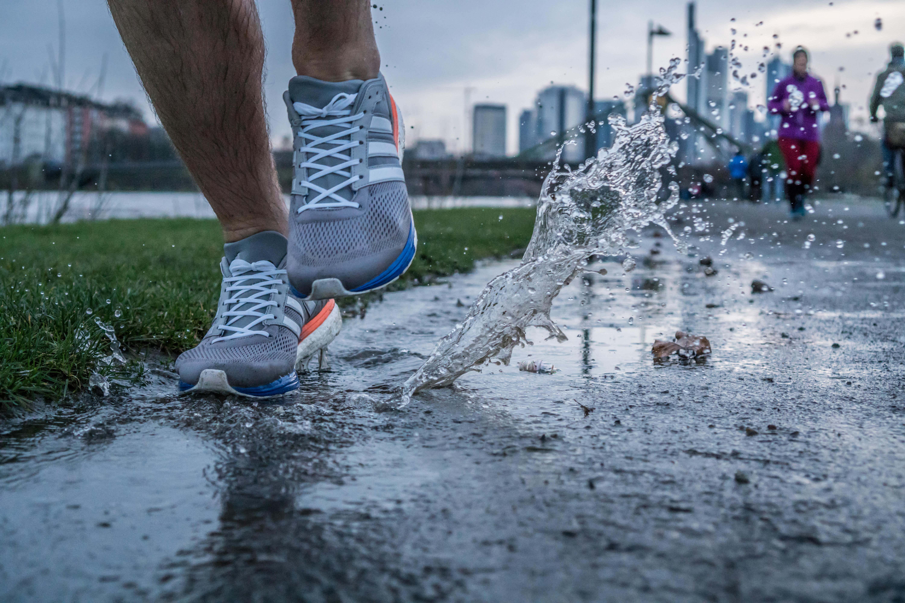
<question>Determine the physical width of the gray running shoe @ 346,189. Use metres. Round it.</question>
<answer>approx. 0.1 meters</answer>
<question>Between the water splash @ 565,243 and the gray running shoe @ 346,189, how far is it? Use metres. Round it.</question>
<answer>approx. 0.3 meters</answer>
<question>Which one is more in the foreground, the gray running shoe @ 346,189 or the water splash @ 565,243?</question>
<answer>the gray running shoe</answer>
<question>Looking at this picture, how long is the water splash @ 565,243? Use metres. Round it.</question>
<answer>approx. 0.5 meters</answer>
